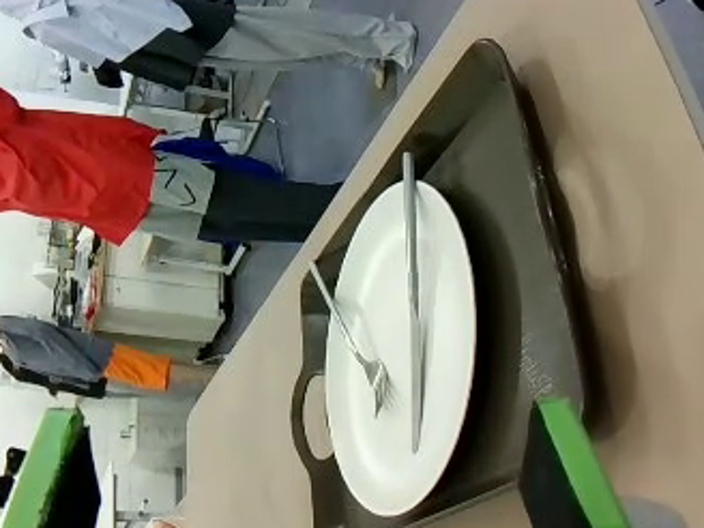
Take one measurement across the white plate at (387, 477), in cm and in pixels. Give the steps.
Real size ≈ 25.4 cm
Edges: (401, 185), (401, 514)
Size in the image = 514 - 185 = 329 px
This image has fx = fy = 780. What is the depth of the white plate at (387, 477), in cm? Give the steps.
Distance = focal length * real size / size in the image = 780 * 25.4 / 329 = 60.2 cm
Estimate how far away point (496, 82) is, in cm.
51.3
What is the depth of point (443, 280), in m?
0.543
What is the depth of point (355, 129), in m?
3.164
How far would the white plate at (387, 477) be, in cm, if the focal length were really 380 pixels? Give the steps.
Distance = focal length * real size / size in the image = 380 * 25.4 / 329 = 29.3 cm
